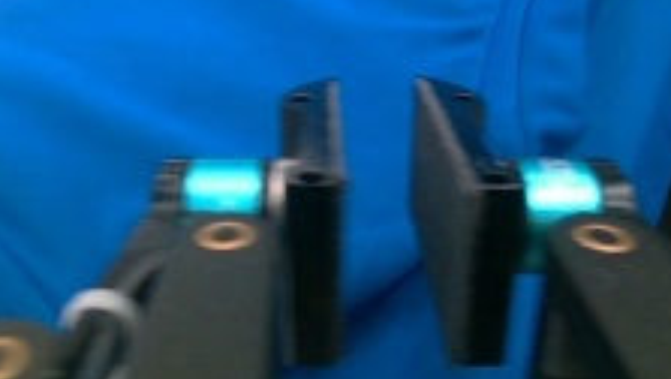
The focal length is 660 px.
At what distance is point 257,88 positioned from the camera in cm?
16.8

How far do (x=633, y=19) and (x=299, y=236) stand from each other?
13.9 centimetres

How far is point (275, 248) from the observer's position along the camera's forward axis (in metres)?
0.072

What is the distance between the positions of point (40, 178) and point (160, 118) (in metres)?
0.033

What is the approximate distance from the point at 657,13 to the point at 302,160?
0.452 ft

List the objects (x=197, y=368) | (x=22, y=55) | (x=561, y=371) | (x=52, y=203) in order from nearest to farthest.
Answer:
1. (x=197, y=368)
2. (x=561, y=371)
3. (x=52, y=203)
4. (x=22, y=55)

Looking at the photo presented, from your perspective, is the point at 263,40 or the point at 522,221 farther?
the point at 263,40

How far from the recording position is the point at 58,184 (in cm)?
14.1

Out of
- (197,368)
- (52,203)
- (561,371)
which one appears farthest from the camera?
(52,203)

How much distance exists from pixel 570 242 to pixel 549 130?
0.091 metres

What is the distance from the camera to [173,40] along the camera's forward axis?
6.69 inches

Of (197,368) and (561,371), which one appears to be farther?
(561,371)

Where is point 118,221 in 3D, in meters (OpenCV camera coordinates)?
(-0.047, 0.007, 0.140)

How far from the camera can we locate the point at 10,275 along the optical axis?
0.413 ft

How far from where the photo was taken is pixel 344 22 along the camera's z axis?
0.581 ft

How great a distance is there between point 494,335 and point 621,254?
0.077 ft

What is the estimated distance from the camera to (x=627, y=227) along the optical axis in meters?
0.076

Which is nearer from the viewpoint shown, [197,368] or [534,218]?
[197,368]

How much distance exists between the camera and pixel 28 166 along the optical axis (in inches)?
5.52

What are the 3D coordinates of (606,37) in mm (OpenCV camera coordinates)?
(74, -41, 176)

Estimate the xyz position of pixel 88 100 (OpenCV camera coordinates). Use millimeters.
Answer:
(-60, -22, 157)

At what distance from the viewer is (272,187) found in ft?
0.274

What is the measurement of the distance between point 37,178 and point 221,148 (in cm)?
4.3
